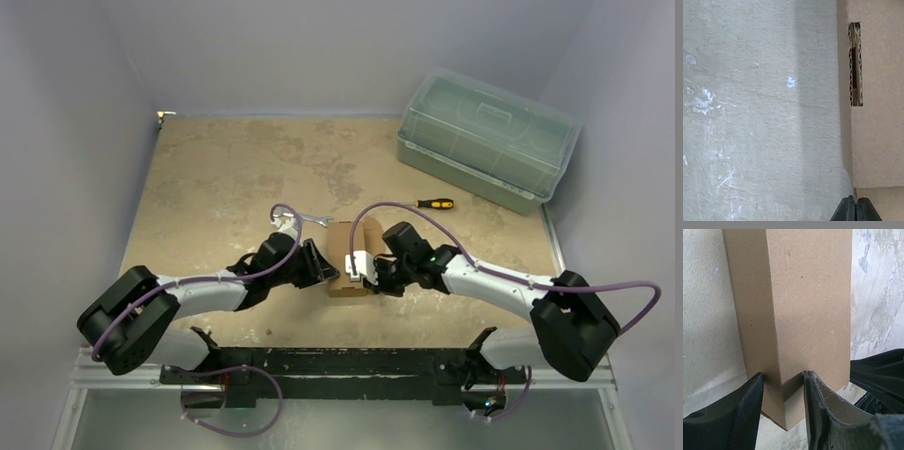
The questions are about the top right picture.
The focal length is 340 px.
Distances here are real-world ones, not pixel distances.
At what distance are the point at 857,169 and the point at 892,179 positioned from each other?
0.53 inches

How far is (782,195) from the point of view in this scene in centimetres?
17.9

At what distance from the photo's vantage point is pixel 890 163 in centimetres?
12.0

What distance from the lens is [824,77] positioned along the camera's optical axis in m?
0.175

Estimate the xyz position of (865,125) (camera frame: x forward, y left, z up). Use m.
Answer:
(0.121, -0.026, -0.005)

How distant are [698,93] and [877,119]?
0.099m

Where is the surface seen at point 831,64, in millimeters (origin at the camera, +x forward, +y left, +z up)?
(174, -20, 24)

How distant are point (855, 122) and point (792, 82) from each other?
0.204 feet

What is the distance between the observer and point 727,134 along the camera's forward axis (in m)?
0.181

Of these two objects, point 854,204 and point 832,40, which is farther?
point 832,40

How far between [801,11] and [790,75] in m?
0.032

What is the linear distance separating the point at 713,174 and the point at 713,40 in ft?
0.221

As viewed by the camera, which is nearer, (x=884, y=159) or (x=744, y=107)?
(x=884, y=159)

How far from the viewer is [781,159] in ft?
0.585

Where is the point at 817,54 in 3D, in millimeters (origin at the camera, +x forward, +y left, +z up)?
(175, -13, 28)

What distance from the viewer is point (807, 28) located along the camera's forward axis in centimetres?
17.5

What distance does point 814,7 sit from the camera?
0.571 ft

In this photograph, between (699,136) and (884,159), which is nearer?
(884,159)

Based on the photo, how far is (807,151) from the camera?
177 millimetres

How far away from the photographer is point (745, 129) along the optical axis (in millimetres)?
180

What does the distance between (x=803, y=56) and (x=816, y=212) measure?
81 mm
